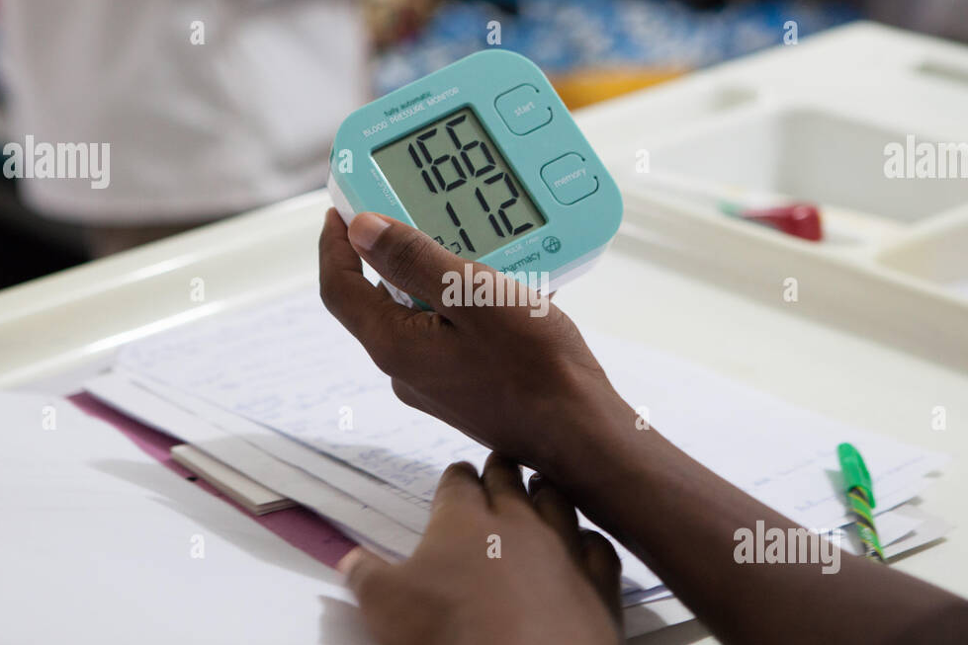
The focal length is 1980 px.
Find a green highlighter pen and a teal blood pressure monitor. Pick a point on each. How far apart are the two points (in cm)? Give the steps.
Green highlighter pen: pixel (859, 498), depth ≈ 93.2 cm
Teal blood pressure monitor: pixel (483, 168), depth ≈ 94.1 cm
Difference in the image plane ≈ 23.7 cm
Depth difference = 94.1 - 93.2 = 0.9 cm
Total distance = sqrt(difference in the image plane^2 + depth difference^2) = sqrt(23.7^2 + 0.9^2) = 23.7 cm
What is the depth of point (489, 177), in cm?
94.1
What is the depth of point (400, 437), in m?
0.981
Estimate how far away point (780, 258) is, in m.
1.177
